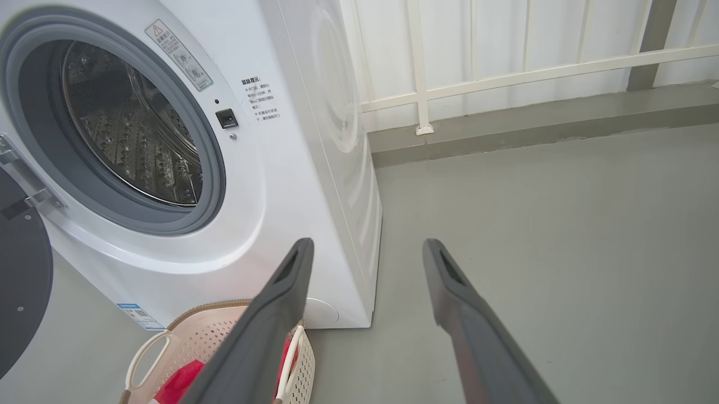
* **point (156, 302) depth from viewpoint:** 61.4 cm
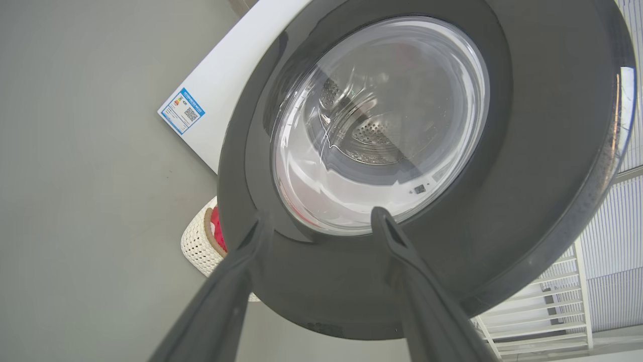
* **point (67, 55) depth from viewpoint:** 45.6 cm
